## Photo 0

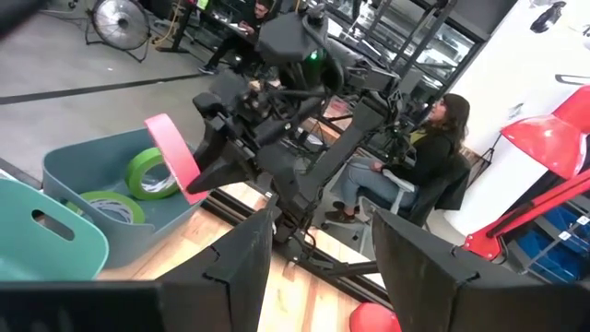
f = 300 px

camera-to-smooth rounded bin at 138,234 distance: 0.42 meters
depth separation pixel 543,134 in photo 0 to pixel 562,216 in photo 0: 3.10 meters
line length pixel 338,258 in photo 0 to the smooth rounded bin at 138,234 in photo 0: 0.51 meters
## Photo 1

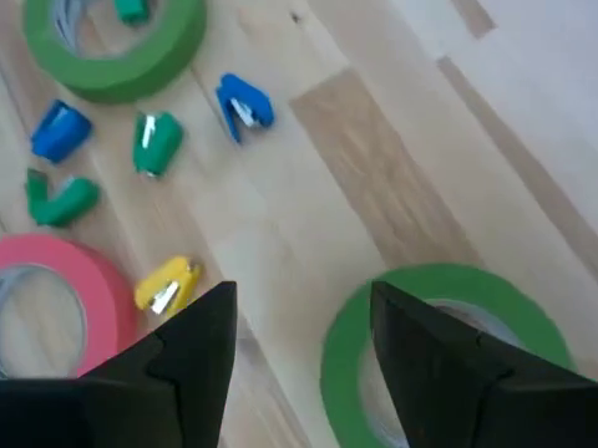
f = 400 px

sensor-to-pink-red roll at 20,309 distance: 0.25 meters
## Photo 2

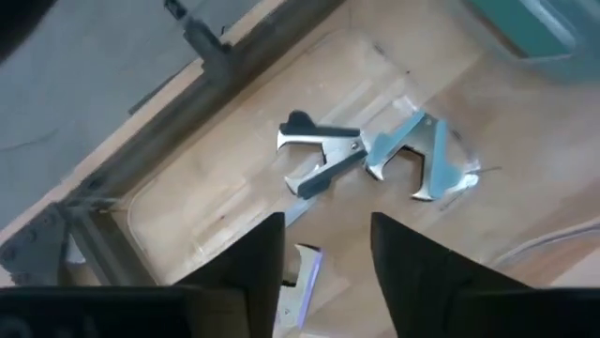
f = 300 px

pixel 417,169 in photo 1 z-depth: 0.24 meters
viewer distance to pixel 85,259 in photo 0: 0.36 meters
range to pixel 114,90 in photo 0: 2.56 meters
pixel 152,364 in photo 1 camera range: 0.06 meters
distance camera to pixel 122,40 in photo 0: 3.17 meters
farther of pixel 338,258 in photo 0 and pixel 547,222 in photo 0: pixel 547,222 in photo 0
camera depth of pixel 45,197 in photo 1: 0.25 meters
